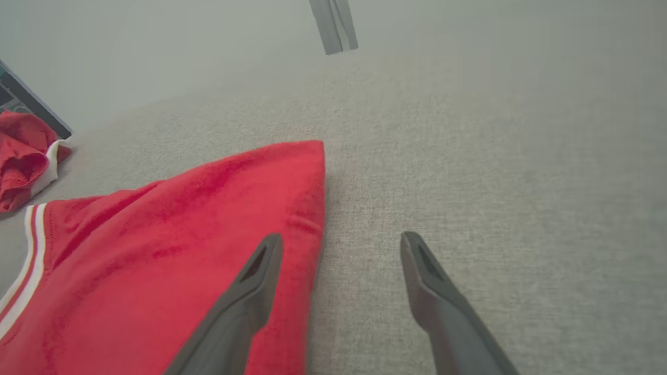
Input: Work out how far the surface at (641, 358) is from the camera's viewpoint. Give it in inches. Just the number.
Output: 3.3
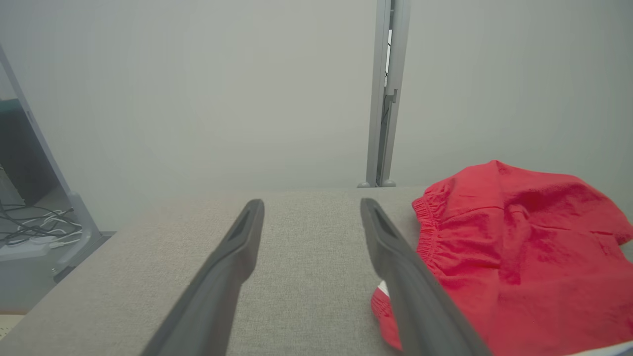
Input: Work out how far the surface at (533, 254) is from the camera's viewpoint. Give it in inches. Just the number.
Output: 9.8
